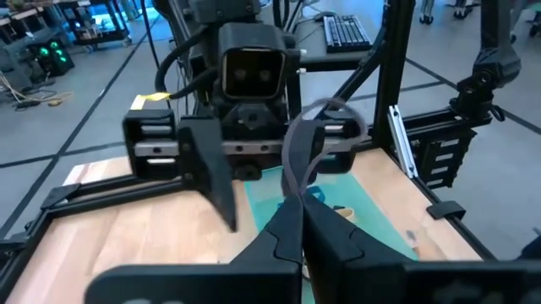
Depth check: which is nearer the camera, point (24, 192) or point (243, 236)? point (243, 236)
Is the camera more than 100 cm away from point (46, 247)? no
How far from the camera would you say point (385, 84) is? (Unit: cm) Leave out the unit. 52.8
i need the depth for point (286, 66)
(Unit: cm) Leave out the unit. 19.7
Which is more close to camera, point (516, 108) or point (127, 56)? point (516, 108)
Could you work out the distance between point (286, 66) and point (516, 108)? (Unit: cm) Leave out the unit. 265.6
